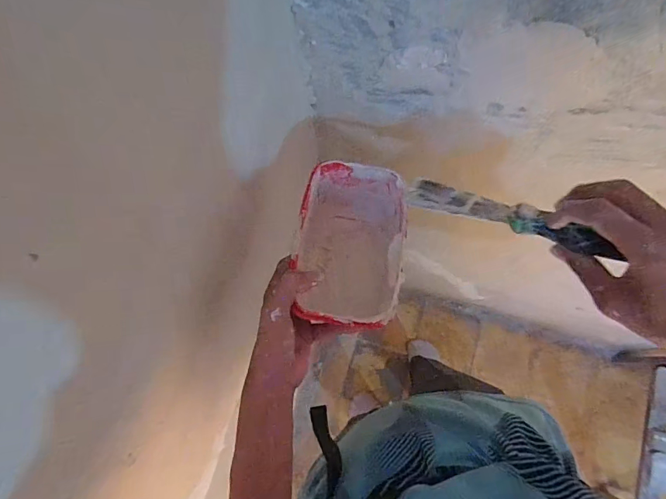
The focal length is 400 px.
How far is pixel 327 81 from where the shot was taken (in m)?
0.471

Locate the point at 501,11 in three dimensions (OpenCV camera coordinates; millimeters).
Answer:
(134, -188, 314)

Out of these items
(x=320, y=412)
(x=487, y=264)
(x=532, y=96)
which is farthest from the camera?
(x=487, y=264)

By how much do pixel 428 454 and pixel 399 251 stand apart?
217mm

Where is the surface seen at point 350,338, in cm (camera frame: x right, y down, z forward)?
(6.4, 32.0, 144.6)

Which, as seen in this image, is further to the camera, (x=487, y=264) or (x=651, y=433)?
(x=487, y=264)

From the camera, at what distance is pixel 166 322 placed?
0.348m

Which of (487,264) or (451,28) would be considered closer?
(451,28)

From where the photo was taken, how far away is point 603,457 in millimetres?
1330

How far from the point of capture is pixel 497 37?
0.339 metres

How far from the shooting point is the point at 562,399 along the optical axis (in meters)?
1.385

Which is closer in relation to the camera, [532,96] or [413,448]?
[532,96]

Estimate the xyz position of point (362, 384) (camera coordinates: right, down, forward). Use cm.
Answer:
(10.3, 47.0, 140.4)

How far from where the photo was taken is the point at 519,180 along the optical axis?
0.536 m

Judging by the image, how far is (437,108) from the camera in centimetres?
45.5

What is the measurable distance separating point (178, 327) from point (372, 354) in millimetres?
1143

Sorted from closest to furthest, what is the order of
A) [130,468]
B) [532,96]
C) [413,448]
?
[130,468] < [532,96] < [413,448]

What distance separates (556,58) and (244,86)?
27.2 cm

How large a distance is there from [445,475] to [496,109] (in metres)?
0.373

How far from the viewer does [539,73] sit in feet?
1.185

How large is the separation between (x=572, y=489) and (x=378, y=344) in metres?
1.125

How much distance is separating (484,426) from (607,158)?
33.3cm

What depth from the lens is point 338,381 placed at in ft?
4.627
